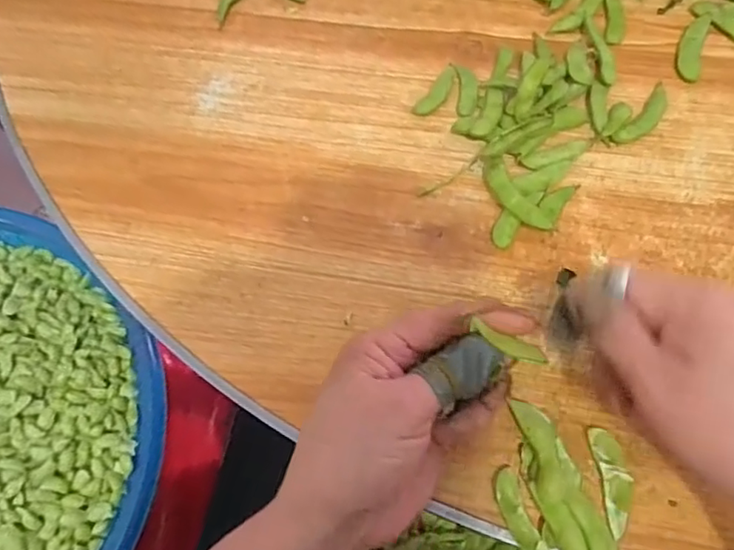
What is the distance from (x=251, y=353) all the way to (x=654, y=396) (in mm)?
209

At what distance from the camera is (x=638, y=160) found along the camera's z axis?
1.184 ft

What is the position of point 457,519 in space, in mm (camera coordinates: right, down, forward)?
(46, 123, 293)

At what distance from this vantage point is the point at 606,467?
0.949 ft

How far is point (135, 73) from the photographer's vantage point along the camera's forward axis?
1.373ft

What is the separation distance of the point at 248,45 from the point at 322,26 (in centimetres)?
5.3

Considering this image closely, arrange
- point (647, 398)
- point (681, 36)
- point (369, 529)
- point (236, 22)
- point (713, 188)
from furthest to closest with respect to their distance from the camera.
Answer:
point (236, 22) > point (681, 36) > point (713, 188) > point (369, 529) > point (647, 398)

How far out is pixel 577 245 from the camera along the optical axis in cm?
34.3

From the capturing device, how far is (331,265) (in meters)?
0.35

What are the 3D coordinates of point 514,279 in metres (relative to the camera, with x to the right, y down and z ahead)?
(0.086, 0.002, 0.339)

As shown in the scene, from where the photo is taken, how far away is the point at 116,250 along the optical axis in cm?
36.7

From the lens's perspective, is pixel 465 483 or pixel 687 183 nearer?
pixel 465 483

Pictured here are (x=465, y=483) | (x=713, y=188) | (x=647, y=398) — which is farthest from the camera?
(x=713, y=188)

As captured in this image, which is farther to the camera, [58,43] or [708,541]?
[58,43]

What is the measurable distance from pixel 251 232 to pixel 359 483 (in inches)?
7.08

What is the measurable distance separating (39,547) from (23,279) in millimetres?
216

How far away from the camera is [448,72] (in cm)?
39.4

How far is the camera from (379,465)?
0.24 meters

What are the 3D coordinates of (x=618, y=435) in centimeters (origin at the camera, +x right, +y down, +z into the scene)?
(13.1, 8.4, 29.7)

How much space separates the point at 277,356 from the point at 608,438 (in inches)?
7.18

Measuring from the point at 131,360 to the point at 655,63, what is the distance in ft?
1.44

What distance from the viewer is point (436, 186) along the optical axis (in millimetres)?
368

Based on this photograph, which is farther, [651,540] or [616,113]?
[616,113]
